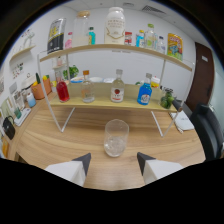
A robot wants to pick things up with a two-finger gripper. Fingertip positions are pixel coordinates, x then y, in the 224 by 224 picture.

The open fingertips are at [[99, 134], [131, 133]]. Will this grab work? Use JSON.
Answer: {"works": true}

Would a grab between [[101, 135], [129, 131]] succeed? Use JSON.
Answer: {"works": true}

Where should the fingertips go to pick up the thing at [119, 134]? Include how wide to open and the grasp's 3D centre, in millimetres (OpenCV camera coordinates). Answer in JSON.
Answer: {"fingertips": [[102, 131], [131, 136]], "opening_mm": 83, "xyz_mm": [13, 60, 237]}

